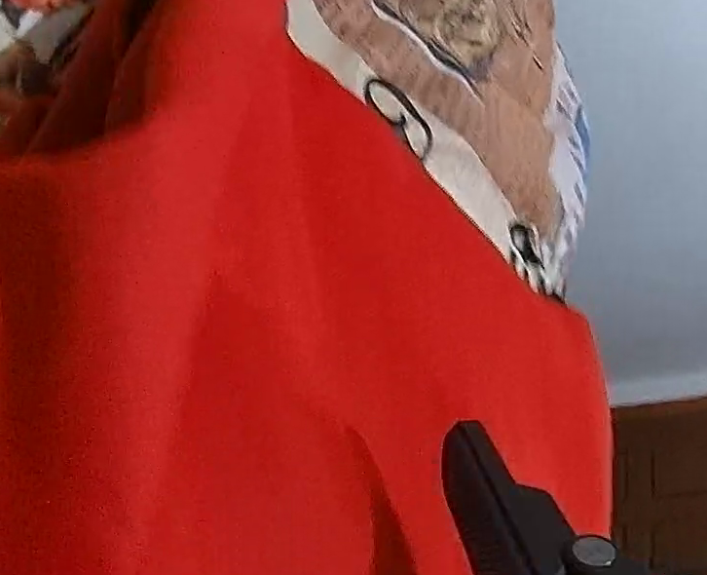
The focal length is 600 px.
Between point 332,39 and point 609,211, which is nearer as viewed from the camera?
point 332,39

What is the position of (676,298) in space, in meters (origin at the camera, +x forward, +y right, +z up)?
(1.862, 1.123, -0.041)

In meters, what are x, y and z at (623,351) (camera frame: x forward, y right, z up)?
(2.134, 1.045, -0.244)

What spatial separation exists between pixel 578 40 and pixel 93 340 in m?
1.47

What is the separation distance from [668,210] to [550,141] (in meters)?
1.34

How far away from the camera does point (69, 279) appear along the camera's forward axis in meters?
0.07

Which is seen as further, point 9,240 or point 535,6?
point 535,6

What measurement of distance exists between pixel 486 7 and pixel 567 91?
23.0 cm

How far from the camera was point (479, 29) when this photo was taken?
43.6 cm

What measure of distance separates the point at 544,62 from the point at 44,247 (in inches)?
22.75

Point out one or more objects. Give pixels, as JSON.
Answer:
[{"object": "red garment", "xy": [176, 392]}]

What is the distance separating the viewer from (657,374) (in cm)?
219.2

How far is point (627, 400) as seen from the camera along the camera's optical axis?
2250 mm

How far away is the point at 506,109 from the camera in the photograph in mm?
449

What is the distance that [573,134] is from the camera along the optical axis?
1.905 ft

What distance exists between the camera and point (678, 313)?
6.250ft

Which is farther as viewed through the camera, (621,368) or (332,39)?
(621,368)

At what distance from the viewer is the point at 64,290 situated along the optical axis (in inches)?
2.94
